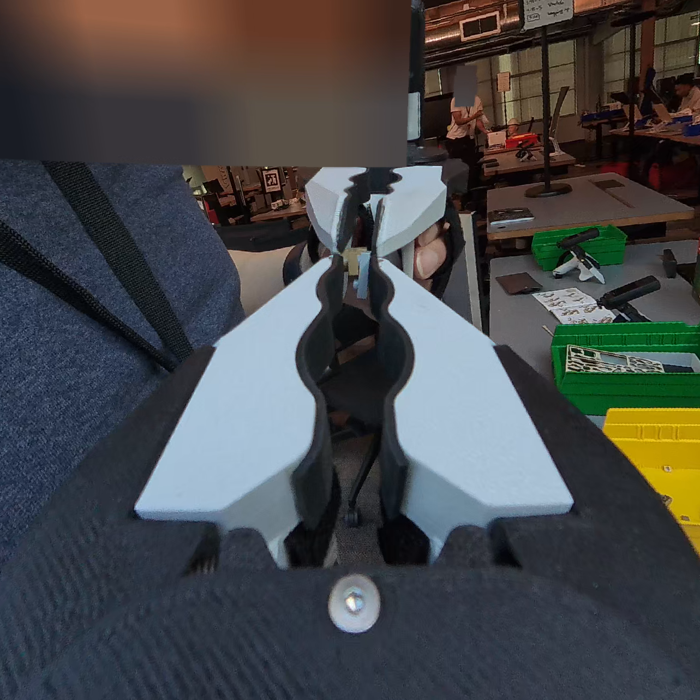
Depth estimate for the point at (x=144, y=342), please. I need it in m. Roughly is fine. Leave out the unit.
0.21
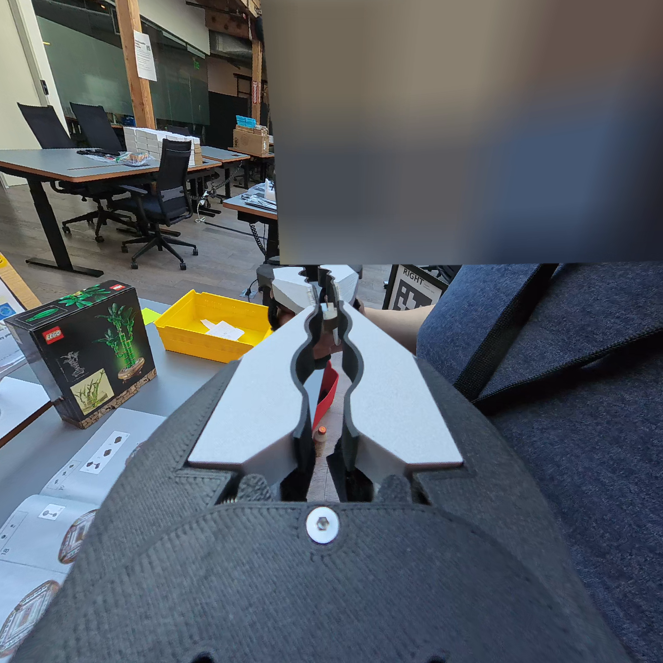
Depth estimate for the point at (x=70, y=242), please. I need it in m. Roughly is fine. Leave out the unit.
2.70
